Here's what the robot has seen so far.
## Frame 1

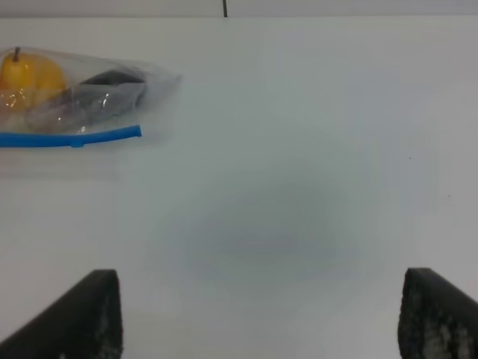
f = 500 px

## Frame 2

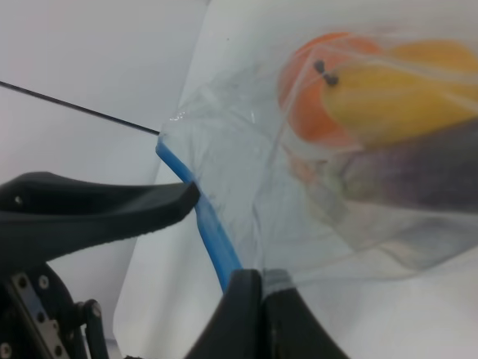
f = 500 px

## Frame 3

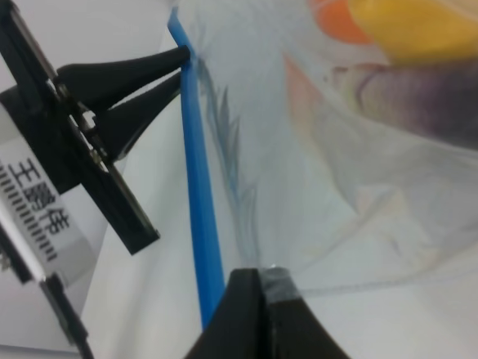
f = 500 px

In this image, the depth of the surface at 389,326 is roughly 25.9cm.
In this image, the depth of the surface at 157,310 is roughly 50.9cm.
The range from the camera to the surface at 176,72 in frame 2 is 78.2cm.
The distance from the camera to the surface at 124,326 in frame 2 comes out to 75.4cm.
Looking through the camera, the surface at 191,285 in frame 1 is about 41.1cm away.
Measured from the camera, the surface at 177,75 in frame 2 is 78.4cm away.
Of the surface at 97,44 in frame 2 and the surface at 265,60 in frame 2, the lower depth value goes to the surface at 265,60 in frame 2.
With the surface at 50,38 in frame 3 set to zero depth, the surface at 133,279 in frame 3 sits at -11.9cm.
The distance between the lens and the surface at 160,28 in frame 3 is 77.8cm.
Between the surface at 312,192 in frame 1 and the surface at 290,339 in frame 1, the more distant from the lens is the surface at 312,192 in frame 1.
